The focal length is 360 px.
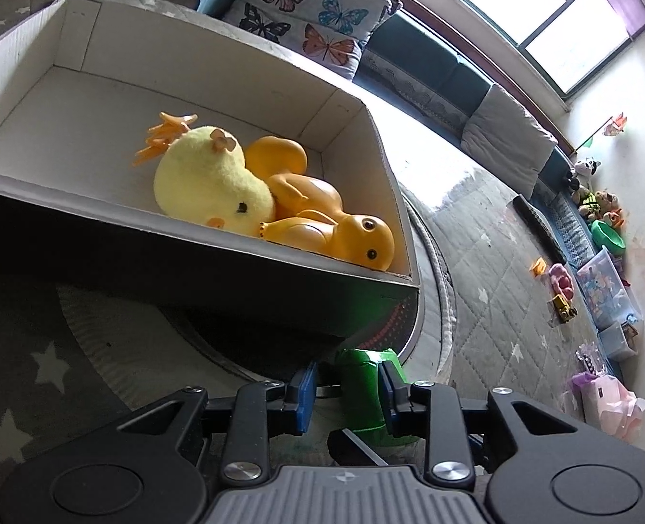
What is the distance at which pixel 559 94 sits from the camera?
7.512 feet

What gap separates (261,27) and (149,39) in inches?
49.17

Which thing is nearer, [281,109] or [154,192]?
[154,192]

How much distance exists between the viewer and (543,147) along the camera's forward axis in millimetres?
1775

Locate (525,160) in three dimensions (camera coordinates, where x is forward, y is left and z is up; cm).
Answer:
(180.6, -118.1, 61.6)

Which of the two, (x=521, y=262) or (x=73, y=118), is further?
(x=521, y=262)

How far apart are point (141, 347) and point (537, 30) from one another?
10.139 ft

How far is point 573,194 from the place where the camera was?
1.971 m

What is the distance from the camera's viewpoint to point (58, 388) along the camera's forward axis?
124 millimetres

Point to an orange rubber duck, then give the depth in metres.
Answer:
(330, 228), 0.190 metres

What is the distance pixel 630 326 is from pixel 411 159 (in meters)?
1.831

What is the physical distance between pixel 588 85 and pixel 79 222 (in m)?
3.399

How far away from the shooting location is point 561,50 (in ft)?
6.666

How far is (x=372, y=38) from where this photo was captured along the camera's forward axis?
150.6 centimetres

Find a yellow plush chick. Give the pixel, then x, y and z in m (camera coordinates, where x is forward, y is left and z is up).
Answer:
(210, 184), at (0.176, 0.058, 0.040)

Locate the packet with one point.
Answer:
(369,386)

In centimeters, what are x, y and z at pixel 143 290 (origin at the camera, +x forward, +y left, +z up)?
(15.8, 8.7, -1.3)

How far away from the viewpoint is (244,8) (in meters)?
1.154

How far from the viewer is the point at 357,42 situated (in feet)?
4.361

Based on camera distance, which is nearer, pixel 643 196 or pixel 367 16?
pixel 367 16
